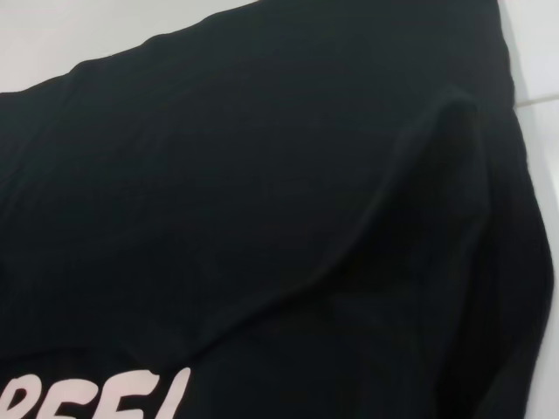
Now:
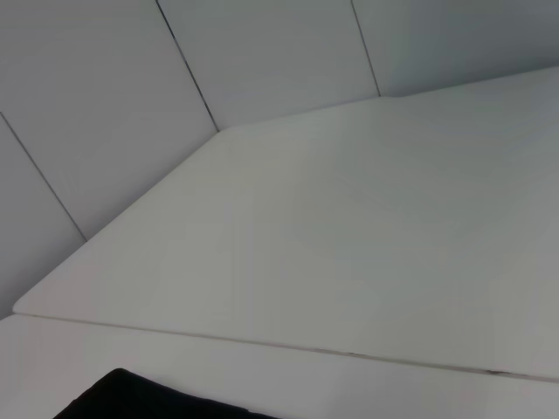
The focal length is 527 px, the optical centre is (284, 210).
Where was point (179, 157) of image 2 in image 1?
out of view
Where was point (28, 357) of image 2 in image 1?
out of view
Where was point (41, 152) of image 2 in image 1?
out of view
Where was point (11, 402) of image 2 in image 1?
out of view
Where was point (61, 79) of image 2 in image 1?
out of view
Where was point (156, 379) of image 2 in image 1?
out of view
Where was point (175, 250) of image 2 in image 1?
out of view
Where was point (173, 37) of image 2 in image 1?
out of view
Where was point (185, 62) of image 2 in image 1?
out of view
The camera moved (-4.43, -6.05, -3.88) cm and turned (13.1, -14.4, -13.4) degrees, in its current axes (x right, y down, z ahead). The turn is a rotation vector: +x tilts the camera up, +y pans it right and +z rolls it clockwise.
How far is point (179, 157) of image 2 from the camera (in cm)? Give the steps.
Match in image 1: out of view, so can't triangulate
Estimated depth ≈ 106.0 cm
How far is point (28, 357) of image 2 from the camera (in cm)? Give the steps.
Match in image 1: out of view, so can't triangulate
Estimated depth ≈ 63.2 cm
